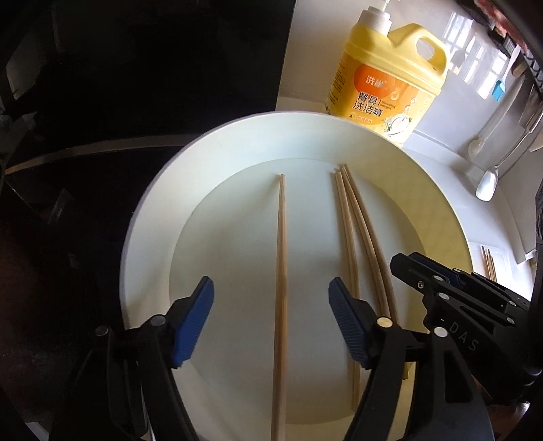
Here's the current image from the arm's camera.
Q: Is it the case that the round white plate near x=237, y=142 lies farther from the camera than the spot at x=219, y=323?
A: Yep
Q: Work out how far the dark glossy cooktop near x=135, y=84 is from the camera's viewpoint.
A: 0.164 m
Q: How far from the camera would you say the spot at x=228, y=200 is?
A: 0.187 m
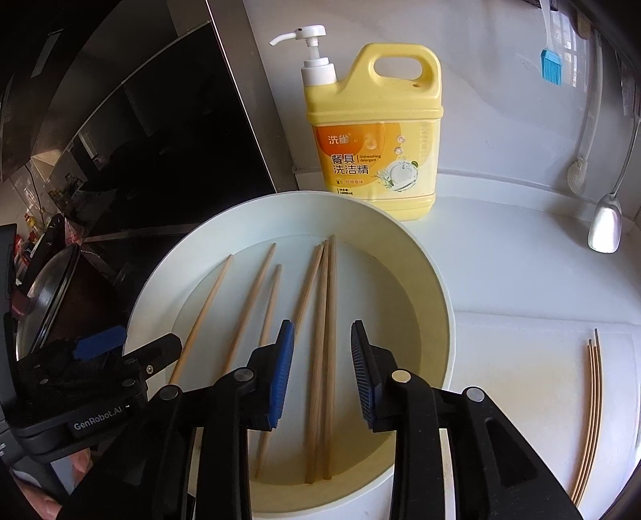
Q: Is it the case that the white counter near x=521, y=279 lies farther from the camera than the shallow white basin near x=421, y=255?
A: Yep
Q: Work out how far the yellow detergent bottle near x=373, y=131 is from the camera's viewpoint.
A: 0.208 m
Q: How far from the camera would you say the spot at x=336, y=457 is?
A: 0.149 m
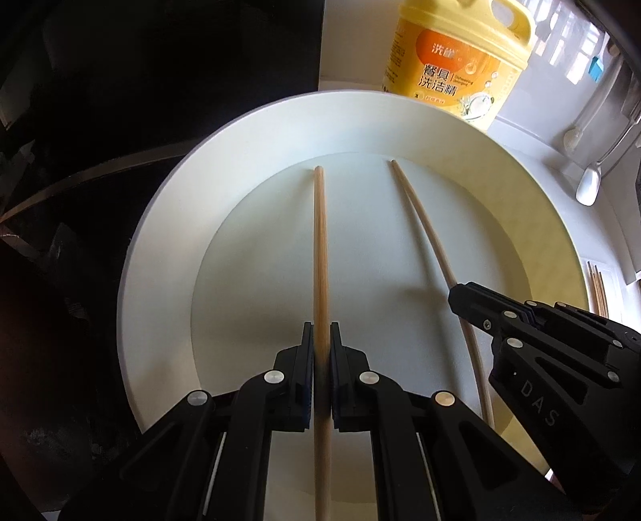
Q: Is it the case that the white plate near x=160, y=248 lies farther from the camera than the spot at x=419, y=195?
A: Nope
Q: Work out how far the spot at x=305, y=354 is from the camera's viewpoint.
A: 0.091 m
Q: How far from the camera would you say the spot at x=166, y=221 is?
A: 0.107 m
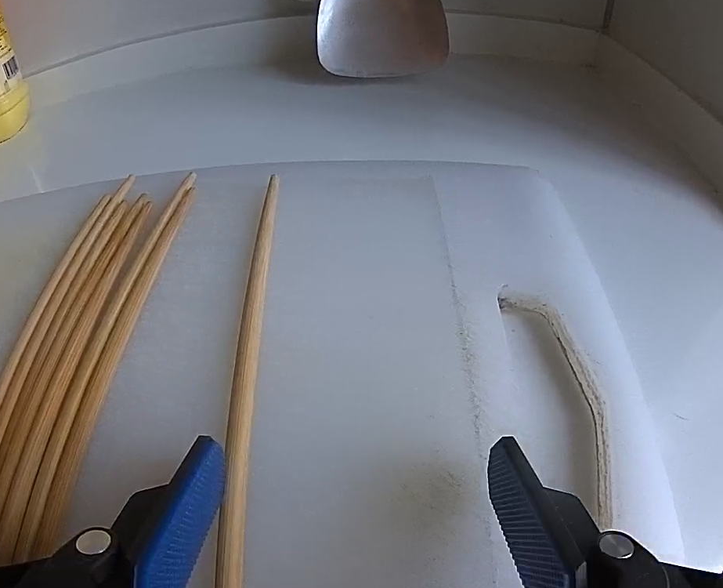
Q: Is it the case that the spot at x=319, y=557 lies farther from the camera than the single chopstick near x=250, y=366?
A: Nope
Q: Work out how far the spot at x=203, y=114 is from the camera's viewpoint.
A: 0.310 m
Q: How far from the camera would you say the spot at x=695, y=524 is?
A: 0.115 m
